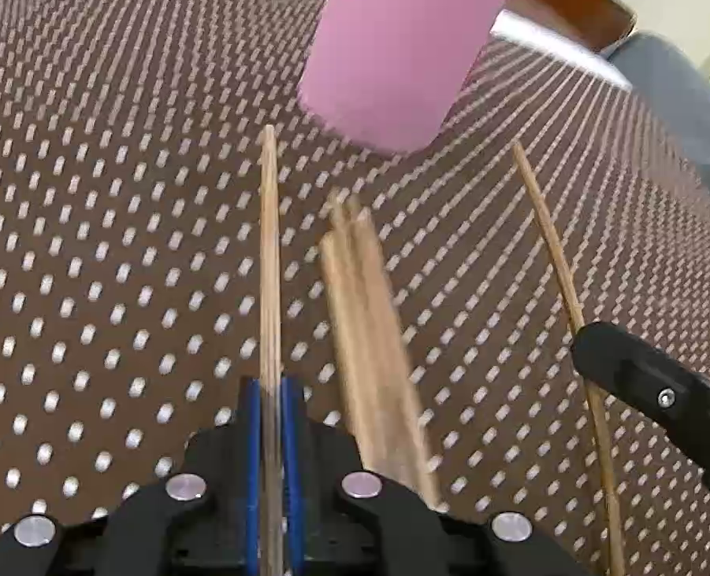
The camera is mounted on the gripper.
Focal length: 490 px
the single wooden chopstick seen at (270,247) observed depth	15.7cm
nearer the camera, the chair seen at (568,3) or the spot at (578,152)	the spot at (578,152)
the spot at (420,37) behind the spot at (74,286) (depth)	5.7cm
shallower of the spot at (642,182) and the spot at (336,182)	the spot at (336,182)
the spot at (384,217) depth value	21.8cm
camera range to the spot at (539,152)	31.4cm
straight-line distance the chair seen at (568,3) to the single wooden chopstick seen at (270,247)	99.3cm
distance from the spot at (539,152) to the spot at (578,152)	5.6cm
